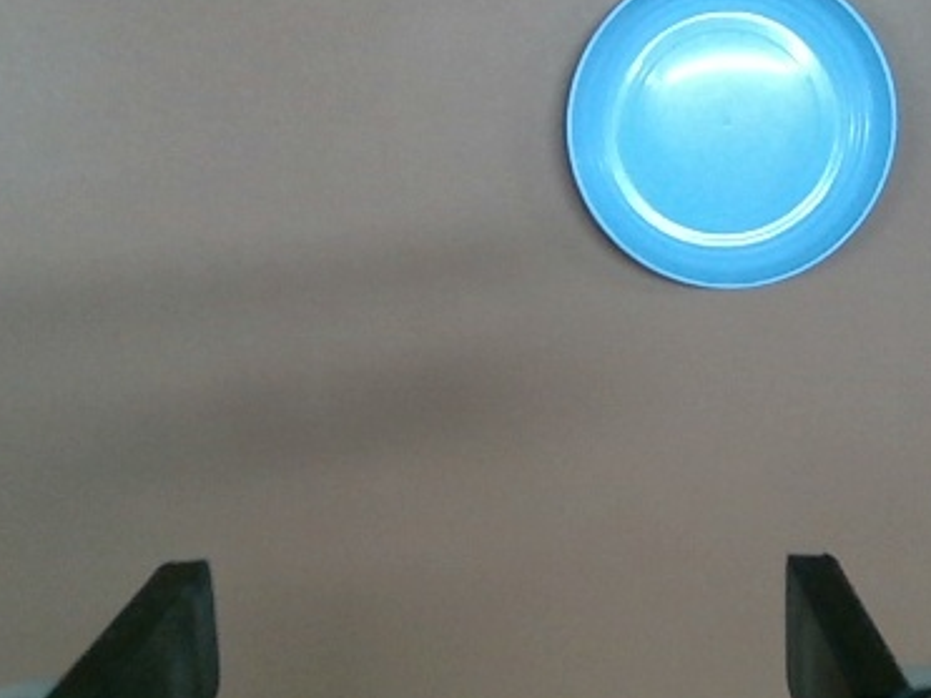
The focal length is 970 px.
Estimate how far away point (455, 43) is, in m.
0.601
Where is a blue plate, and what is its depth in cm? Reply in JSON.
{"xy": [731, 101], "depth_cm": 59.9}
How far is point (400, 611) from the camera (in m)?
0.643
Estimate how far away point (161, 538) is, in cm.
63.8
